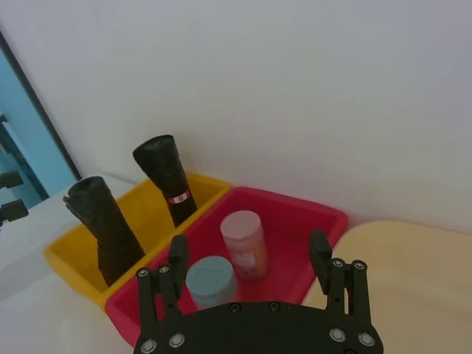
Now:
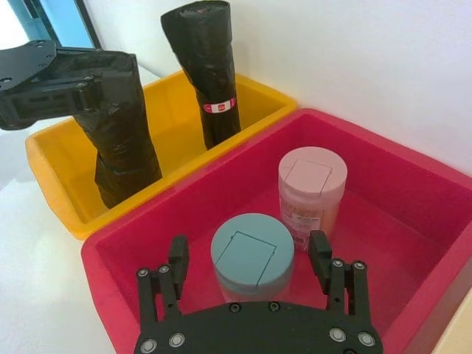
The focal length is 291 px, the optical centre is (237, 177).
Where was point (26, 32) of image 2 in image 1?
out of view
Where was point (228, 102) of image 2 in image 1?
[185, 194]
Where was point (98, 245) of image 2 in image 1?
[115, 304]
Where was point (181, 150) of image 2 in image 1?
[157, 234]
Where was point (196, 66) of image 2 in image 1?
[159, 176]
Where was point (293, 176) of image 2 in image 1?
[229, 230]
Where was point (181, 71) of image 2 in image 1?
[147, 178]
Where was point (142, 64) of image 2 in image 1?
[114, 175]
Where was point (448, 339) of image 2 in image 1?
[313, 291]
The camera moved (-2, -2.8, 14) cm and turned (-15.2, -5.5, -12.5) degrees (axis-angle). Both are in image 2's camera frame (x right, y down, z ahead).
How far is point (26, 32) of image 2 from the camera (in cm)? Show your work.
In image 1: out of view, so can't triangulate
Depth by eye: about 141.3 cm
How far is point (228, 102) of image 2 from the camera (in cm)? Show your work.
In image 1: (185, 194)
Lens distortion: small
With the camera's turn undone = (185, 194) rotated by (15.2, 5.5, 12.5) degrees = (219, 108)
Disparity in x = 219 - 228 = -9 px, too small to triangulate
Depth by eye: about 30.5 cm
